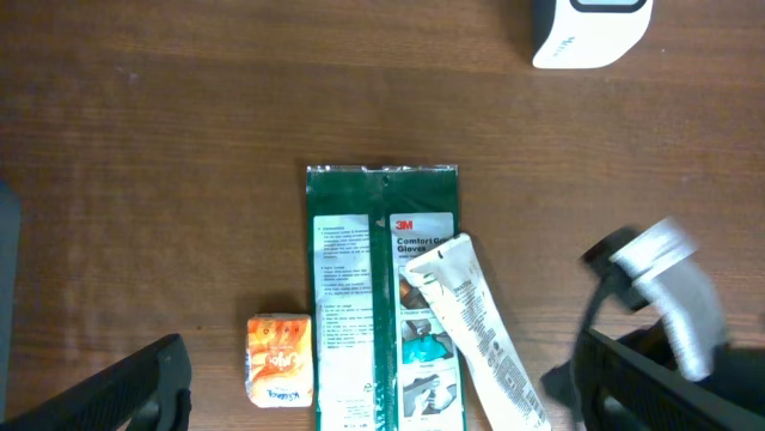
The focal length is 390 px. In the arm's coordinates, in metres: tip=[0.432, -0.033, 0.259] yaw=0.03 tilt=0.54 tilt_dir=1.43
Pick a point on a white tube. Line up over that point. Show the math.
White tube: at (445, 273)
Spot straight below the gripper: (353, 276)
Error right in the image ≈ 0.084 m
Error up in the image ≈ 0.002 m
Image right, in the arm's axes = (cos(yaw), sin(yaw)) = (cos(0.03), sin(0.03)) = (1.000, 0.030)
Image up, in the arm's axes = (-sin(yaw), cos(yaw)) = (-0.030, 1.000)
Move = error right × image right + error up × image up = 0.084 × (1.000, 0.030) + 0.002 × (-0.030, 1.000) = (0.084, 0.005) m
New position = tip + move = (0.432, -0.033) + (0.084, 0.005) = (0.516, -0.028) m
Distance to move = √(0.084² + 0.005²) = 0.084 m
Lined up before the move (within 0.02 m)? 0.084 ≥ 0.02, so no
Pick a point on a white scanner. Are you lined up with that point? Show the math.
White scanner: at (588, 30)
Spot straight below the gripper: (353, 276)
Error right in the image ≈ 0.202 m
Error up in the image ≈ 0.216 m
Image right, in the arm's axes = (cos(yaw), sin(yaw)) = (cos(0.03), sin(0.03)) = (1.000, 0.030)
Image up, in the arm's axes = (-sin(yaw), cos(yaw)) = (-0.030, 1.000)
Move = error right × image right + error up × image up = 0.202 × (1.000, 0.030) + 0.216 × (-0.030, 1.000) = (0.196, 0.222) m
New position = tip + move = (0.432, -0.033) + (0.196, 0.222) = (0.628, 0.189) m
Distance to move = √(0.196² + 0.222²) = 0.296 m
Lined up (within 0.02 m)? 0.296 ≥ 0.02, so no
